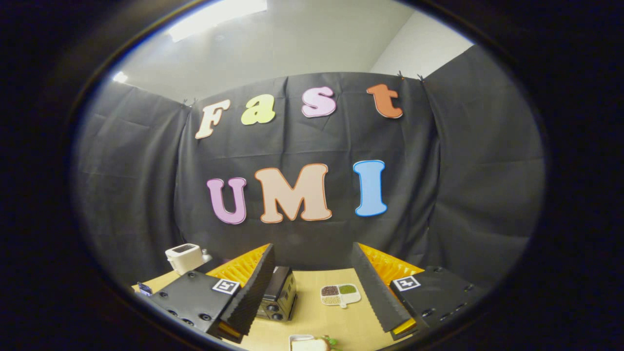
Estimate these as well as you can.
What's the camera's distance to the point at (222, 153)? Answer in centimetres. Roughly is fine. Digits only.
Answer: 83
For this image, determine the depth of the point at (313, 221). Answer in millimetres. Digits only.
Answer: 770
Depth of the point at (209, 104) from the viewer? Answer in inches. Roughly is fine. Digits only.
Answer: 35
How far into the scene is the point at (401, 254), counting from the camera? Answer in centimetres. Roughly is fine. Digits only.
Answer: 73
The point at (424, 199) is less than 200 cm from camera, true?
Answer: yes
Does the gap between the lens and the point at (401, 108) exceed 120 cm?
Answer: no
